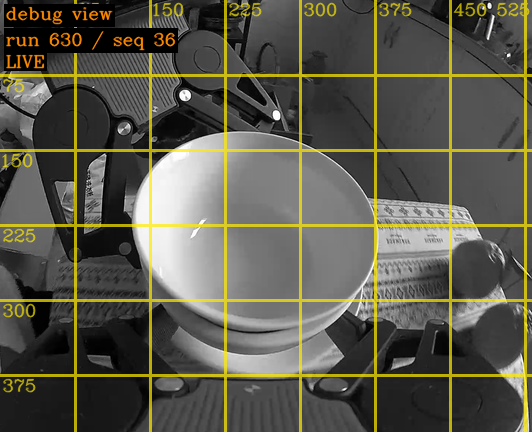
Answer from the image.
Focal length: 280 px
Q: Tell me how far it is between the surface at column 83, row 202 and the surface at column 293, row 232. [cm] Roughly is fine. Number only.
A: 11
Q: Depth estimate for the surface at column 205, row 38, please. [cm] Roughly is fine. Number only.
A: 14
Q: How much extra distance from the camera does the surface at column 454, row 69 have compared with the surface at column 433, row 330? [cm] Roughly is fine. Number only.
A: 72
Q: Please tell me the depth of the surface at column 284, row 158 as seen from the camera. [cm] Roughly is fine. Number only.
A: 14
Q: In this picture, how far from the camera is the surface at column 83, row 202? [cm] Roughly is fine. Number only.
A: 12
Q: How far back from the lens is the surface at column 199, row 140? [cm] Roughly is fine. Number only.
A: 13
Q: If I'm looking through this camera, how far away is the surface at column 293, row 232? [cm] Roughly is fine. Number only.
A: 14
